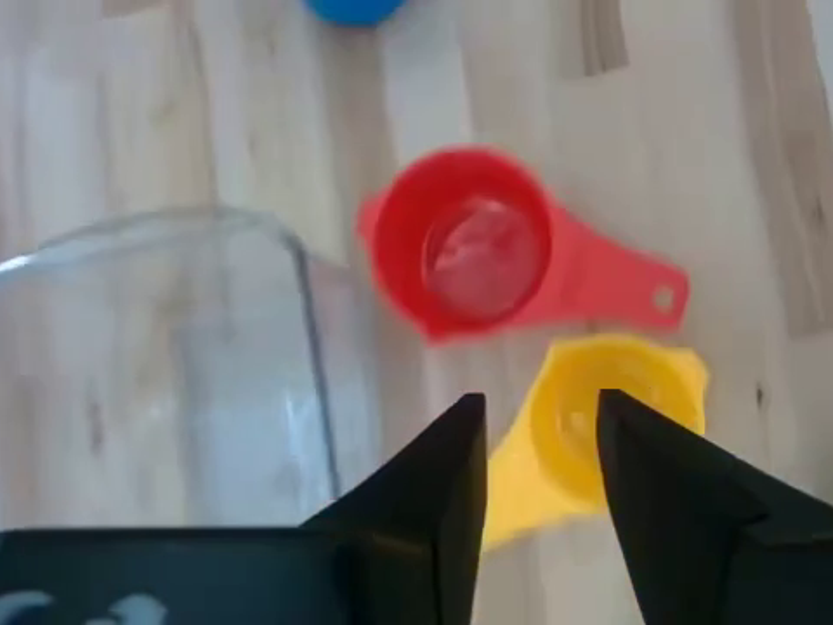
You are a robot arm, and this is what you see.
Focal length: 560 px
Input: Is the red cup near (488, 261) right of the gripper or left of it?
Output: Left.
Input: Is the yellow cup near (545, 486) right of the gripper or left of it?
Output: Right.
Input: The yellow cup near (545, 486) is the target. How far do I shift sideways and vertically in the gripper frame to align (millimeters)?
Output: Right: 15 mm and down: 97 mm.
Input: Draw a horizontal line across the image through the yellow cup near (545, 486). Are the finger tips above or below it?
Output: Above.
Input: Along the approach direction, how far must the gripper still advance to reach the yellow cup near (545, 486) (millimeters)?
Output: ~108 mm.
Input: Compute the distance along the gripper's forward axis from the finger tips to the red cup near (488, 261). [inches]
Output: ~7.5 in.
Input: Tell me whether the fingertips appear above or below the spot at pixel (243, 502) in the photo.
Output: Above.
